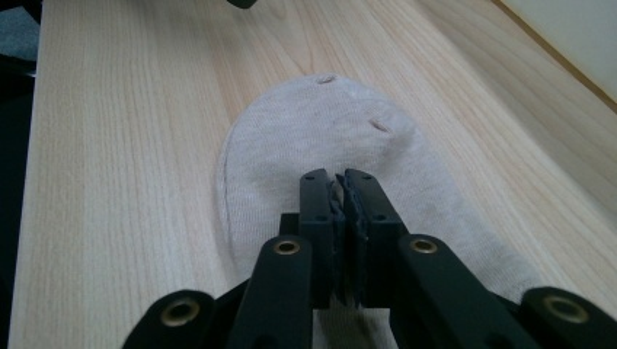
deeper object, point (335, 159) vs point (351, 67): Point (351, 67).
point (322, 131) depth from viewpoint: 10 cm.
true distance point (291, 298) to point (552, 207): 11 cm.
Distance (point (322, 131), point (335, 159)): 1 cm.
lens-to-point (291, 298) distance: 5 cm.
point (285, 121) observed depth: 11 cm.
